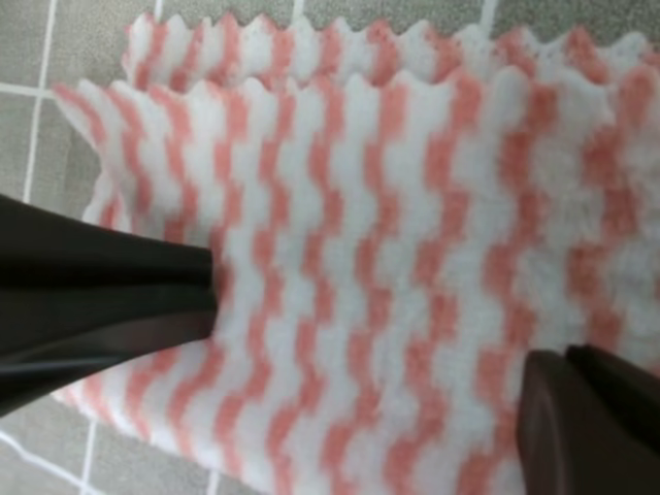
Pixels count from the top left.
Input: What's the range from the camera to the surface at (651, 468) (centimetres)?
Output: 7.2 centimetres
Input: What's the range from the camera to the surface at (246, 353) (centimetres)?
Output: 15.7 centimetres
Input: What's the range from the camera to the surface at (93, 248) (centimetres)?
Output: 12.3 centimetres
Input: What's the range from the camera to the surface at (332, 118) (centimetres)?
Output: 14.8 centimetres
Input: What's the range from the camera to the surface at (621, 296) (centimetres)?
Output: 11.8 centimetres
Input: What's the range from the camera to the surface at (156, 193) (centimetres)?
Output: 17.7 centimetres
